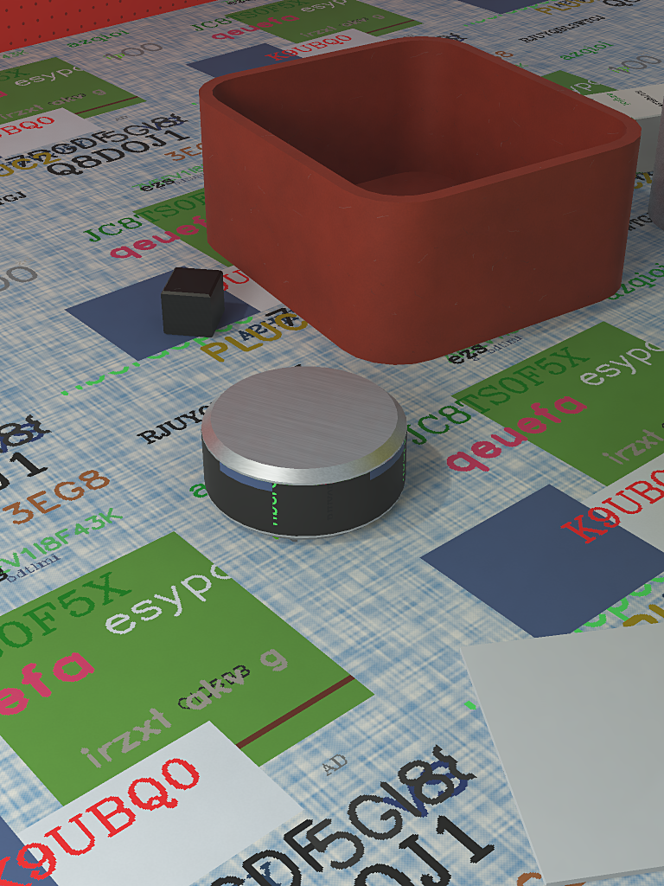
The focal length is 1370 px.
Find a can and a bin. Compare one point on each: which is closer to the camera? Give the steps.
Can: at (304, 452), depth ≈ 54.3 cm
Bin: at (414, 144), depth ≈ 84.0 cm
Depths: 54.3 < 84.0
Closer: can
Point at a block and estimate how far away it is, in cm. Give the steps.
Location: (193, 302)
Edges: (190, 335), (194, 268)
Apparent size = √((194 - 190)² + (335 - 268)²) = 67 px
True size ≈ 3.5 cm
Distance from the camera = focal length · true size / apparent size = 1370 · 3.5 / 67 = 71.6 cm
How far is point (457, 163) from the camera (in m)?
0.831
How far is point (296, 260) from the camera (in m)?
0.690
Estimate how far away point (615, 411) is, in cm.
63.2
